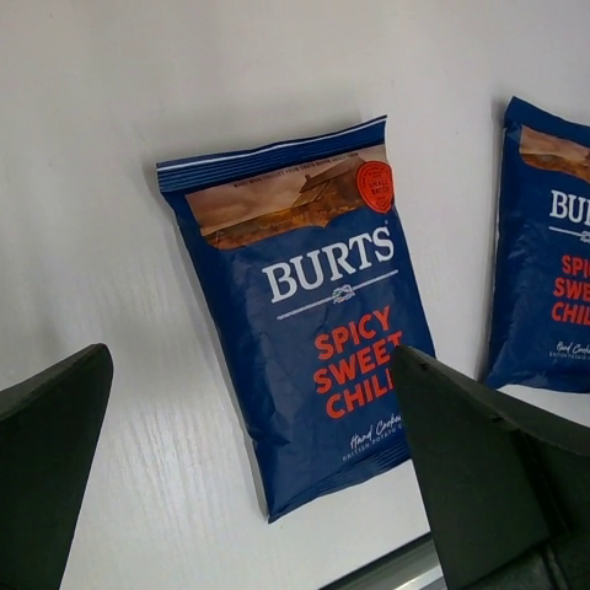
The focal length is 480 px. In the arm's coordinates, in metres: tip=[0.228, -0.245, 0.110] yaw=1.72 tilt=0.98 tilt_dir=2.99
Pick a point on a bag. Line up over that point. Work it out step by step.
Bag: at (291, 232)
Spot straight below the gripper: (173, 345)
Gap right in the picture ≈ 0.052 m
Gap up in the picture ≈ 0.057 m
Picture right, in the arm's axes = (cos(yaw), sin(yaw)) = (cos(1.72), sin(1.72)) = (-0.149, 0.989)
Picture up, in the arm's axes = (-sin(yaw), cos(yaw)) = (-0.989, -0.149)
Move = gap right * picture right + gap up * picture up = 0.052 * (-0.149, 0.989) + 0.057 * (-0.989, -0.149) = (-0.064, 0.043) m
Target = tip + move = (0.228, -0.245) + (-0.064, 0.043) = (0.164, -0.202) m
Length of the move = sqrt((-0.064)^2 + 0.043^2) = 0.077 m
Lined up already (within 0.02 m)? 0.077 >= 0.02, so no
